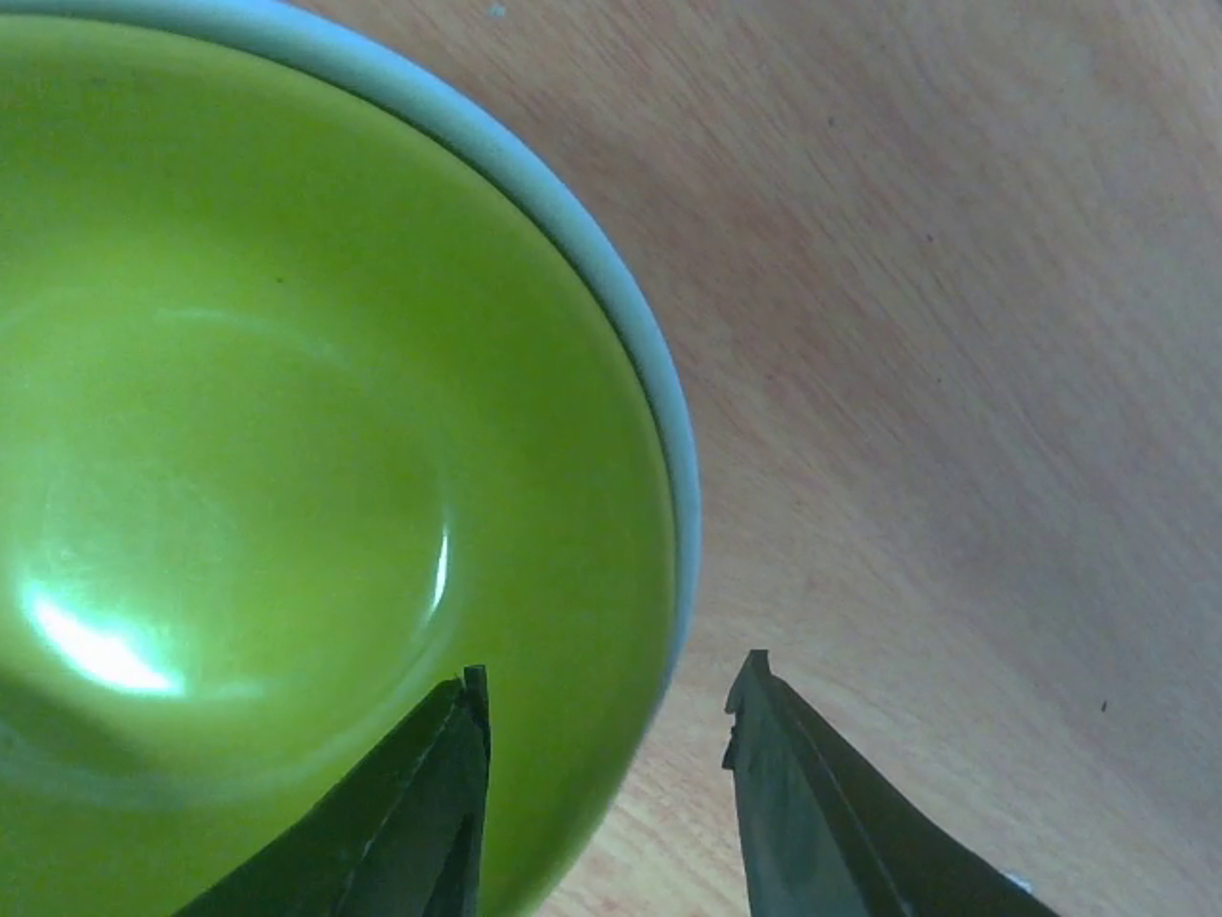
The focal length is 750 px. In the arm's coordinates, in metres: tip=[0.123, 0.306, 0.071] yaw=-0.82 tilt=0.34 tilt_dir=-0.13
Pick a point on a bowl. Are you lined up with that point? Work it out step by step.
Bowl: pixel (344, 554)
Going straight down, the gripper lands at: (563, 619)
Offset right in the picture ≈ -0.036 m
Offset up in the picture ≈ 0.004 m
Picture right, in the arm's axes = (cos(yaw), sin(yaw)) = (cos(-0.82), sin(-0.82)) = (0.682, -0.731)
Picture up, in the arm's axes = (-sin(yaw), cos(yaw)) = (0.731, 0.682)
Move = offset right × picture right + offset up × picture up = -0.036 × (0.682, -0.731) + 0.004 × (0.731, 0.682) = (-0.022, 0.029) m
Goal = tip + move = (0.123, 0.306) + (-0.022, 0.029) = (0.101, 0.335) m
Distance to move = √((-0.022)² + 0.029²) = 0.036 m
Lined up (within 0.02 m)? 0.036 ≥ 0.02, so no
